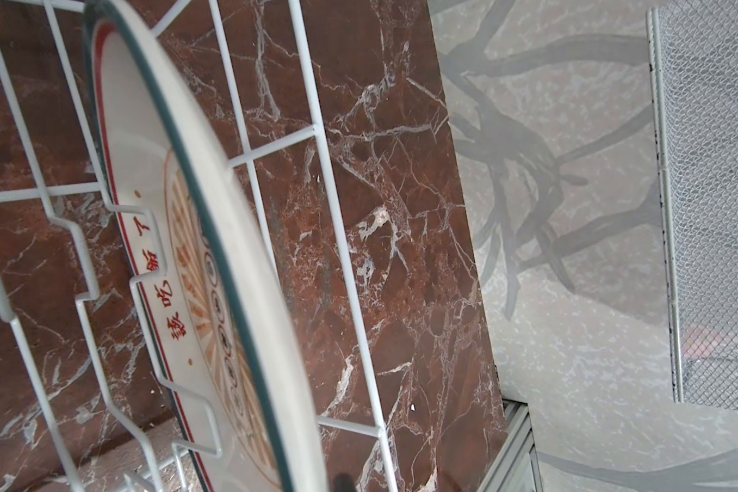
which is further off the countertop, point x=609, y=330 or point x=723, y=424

Point x=723, y=424

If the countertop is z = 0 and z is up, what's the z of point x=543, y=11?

About 9.5 cm

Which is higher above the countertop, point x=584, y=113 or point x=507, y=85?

Point x=584, y=113

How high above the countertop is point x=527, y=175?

About 5.3 cm

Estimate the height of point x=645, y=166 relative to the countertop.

About 17.4 cm

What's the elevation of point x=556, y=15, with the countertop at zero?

About 10.6 cm

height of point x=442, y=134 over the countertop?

About 0.0 cm

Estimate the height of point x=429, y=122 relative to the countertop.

About 0.0 cm

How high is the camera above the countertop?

About 23.9 cm

